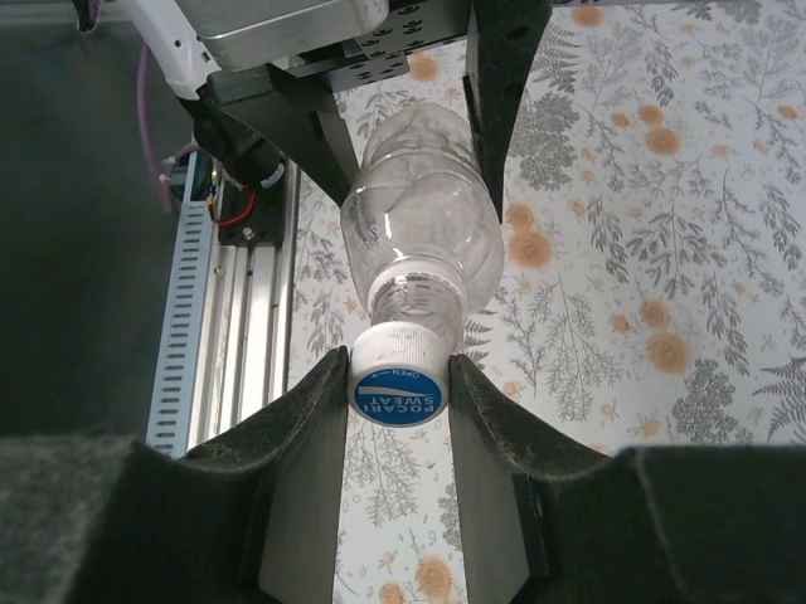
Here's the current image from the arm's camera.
As far as I can tell, the white round plastic screw cap at x=399, y=384 is 0.134 meters from the camera.
